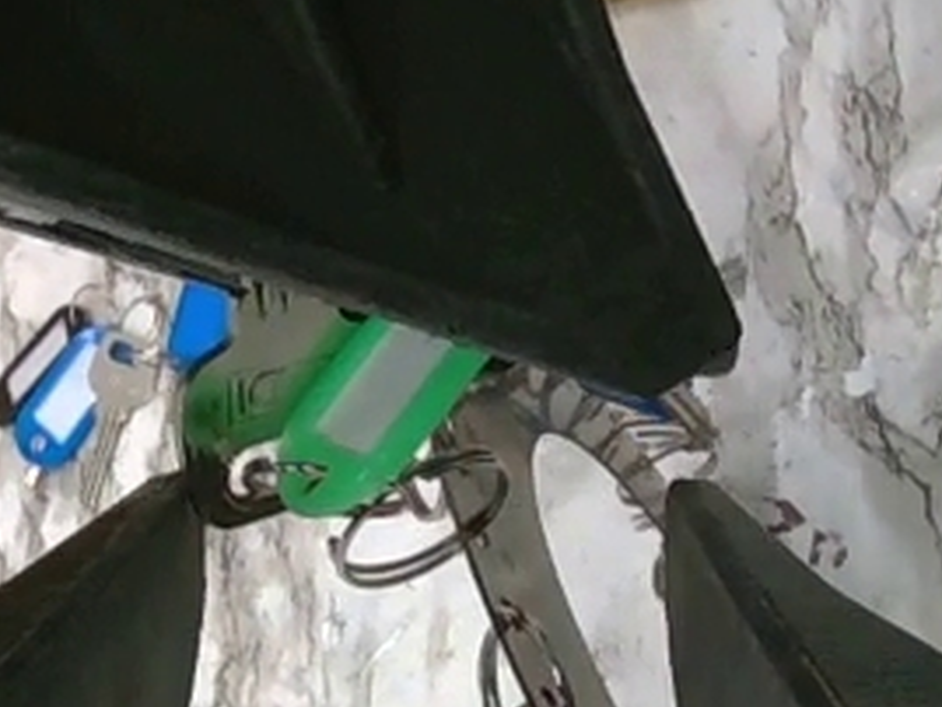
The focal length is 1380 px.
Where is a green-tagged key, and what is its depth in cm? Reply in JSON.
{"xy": [393, 383], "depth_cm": 13.1}
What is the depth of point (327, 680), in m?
0.342
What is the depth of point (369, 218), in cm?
11.5
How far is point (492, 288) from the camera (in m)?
0.119
